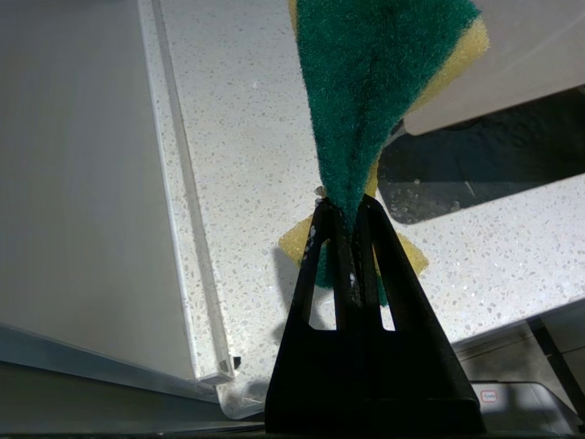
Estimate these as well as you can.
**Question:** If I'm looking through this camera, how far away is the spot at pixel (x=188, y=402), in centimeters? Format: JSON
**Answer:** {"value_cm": 26.5}

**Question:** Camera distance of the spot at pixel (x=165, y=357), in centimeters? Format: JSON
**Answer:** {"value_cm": 23.2}

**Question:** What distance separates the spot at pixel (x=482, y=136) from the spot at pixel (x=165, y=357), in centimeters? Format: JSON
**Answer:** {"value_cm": 33.3}

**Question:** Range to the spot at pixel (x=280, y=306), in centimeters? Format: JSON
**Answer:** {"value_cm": 30.4}

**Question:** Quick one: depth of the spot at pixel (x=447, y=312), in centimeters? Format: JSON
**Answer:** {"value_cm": 29.1}

